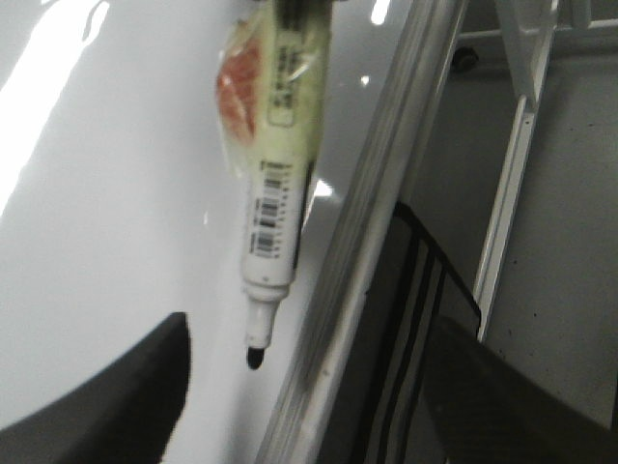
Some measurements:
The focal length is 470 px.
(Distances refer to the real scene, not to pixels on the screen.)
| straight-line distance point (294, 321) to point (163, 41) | 13 centimeters |
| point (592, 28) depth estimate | 121 centimeters |
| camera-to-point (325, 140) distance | 21 centimeters |
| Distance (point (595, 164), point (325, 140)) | 108 centimeters |
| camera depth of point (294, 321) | 18 centimeters |
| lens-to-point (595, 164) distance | 107 centimeters |
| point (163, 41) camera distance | 20 centimeters |
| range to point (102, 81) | 20 centimeters |
